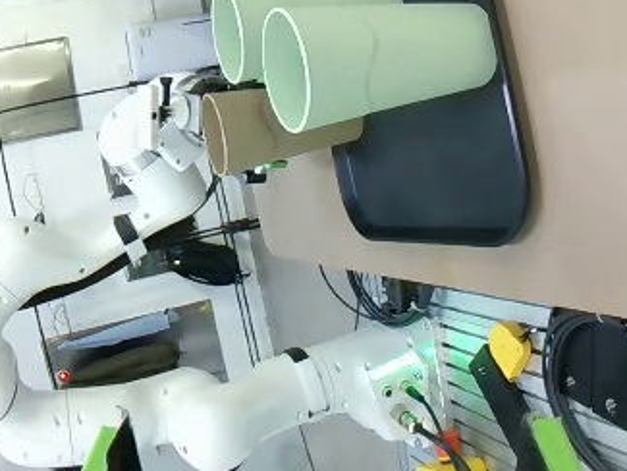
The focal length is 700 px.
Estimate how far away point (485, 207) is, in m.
0.564
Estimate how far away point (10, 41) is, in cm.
401.0
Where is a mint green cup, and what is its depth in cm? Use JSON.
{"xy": [338, 60], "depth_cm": 43.8}
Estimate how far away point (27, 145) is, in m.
4.039
